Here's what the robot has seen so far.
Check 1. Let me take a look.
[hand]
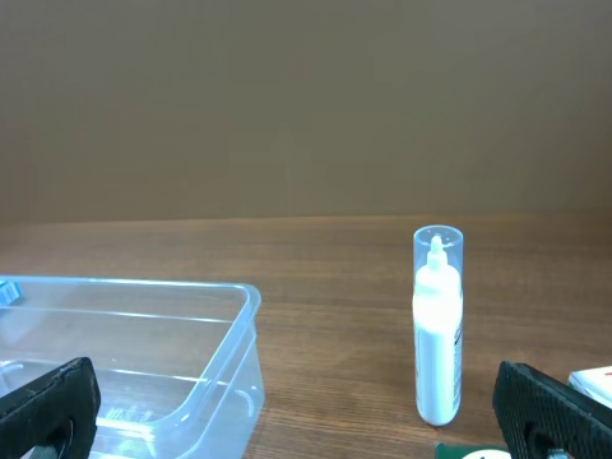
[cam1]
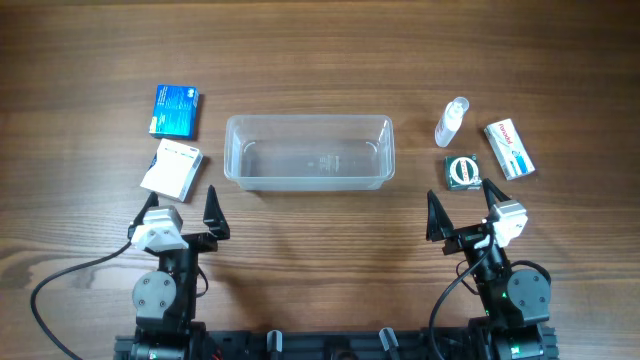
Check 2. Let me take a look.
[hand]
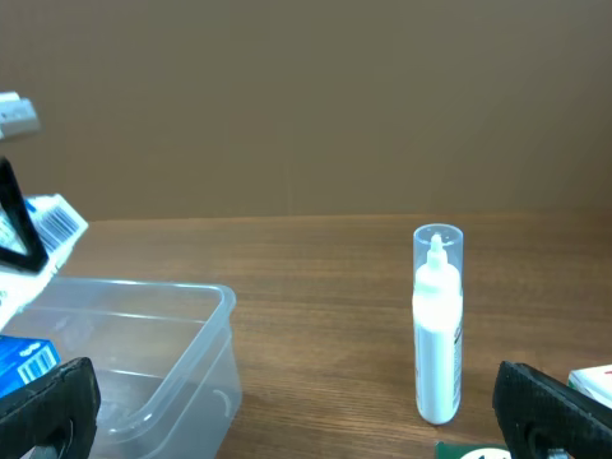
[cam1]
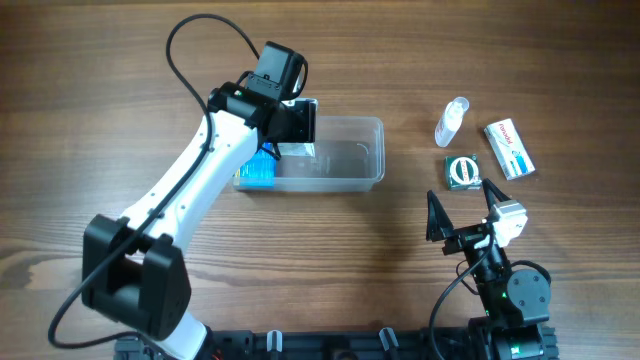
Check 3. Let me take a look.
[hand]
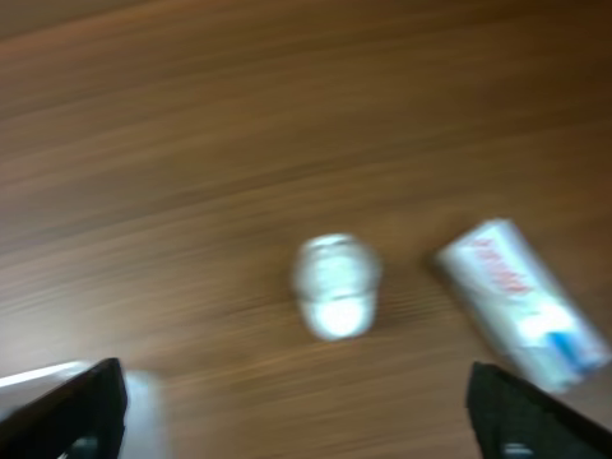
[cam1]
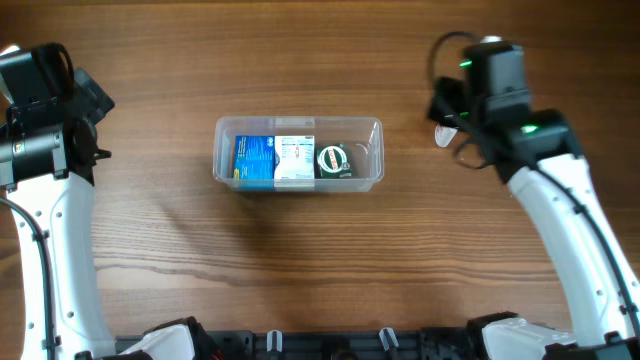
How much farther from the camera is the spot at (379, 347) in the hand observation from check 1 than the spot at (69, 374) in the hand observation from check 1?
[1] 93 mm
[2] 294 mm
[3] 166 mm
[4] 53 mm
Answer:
2
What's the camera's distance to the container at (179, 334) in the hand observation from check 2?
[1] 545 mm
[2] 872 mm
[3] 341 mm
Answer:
3
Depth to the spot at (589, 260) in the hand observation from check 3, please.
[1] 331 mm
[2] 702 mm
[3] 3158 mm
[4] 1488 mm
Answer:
1
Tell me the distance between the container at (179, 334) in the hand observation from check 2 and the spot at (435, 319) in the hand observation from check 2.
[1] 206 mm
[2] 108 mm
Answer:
1
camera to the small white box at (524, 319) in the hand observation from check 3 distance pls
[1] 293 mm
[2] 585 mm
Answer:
1
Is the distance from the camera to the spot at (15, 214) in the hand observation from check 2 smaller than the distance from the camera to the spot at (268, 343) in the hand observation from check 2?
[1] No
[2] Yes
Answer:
2
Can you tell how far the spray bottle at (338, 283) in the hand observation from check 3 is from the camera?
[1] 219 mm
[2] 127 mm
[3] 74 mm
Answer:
1
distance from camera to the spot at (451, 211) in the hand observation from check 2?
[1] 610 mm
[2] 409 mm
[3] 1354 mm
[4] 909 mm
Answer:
1
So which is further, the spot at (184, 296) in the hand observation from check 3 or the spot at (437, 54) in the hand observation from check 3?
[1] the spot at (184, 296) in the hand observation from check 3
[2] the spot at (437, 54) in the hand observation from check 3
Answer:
2
